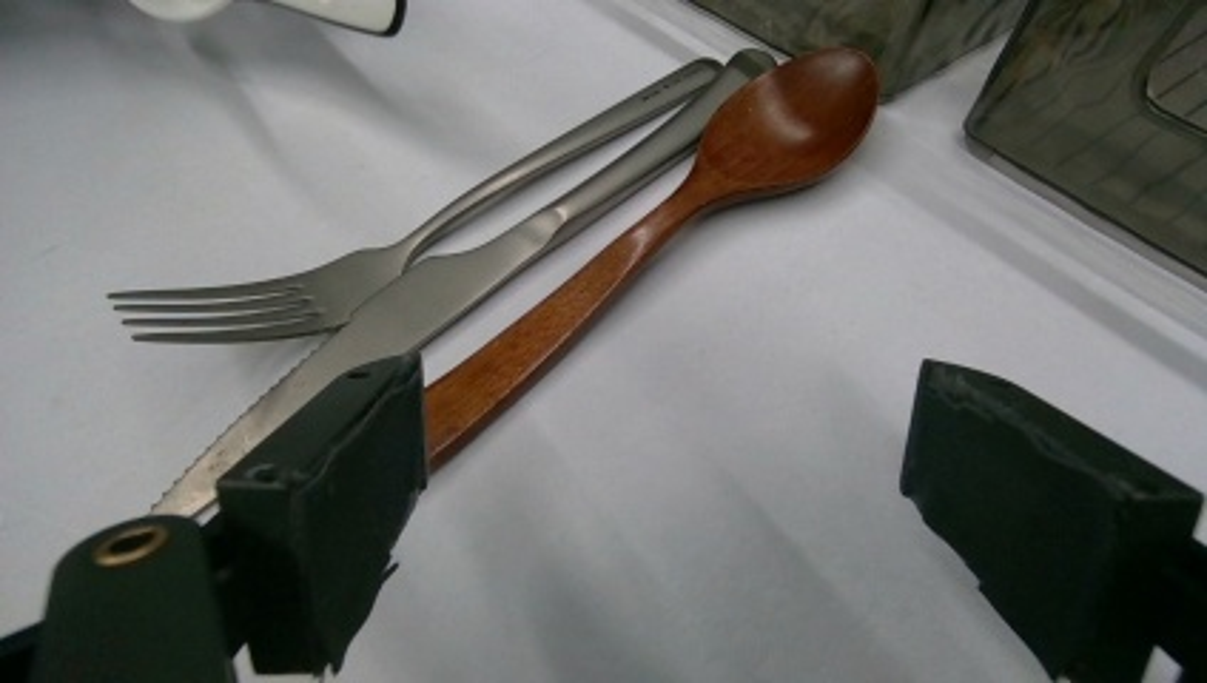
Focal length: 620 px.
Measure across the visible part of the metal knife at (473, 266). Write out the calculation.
True span ≈ 21.5 cm
Endpoints: (160, 498), (764, 51)
Apparent span = √((764 - 160)² + (498 - 51)²) = 751 px
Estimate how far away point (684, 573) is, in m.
0.117
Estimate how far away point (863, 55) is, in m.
0.185
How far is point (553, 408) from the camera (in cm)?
14.0
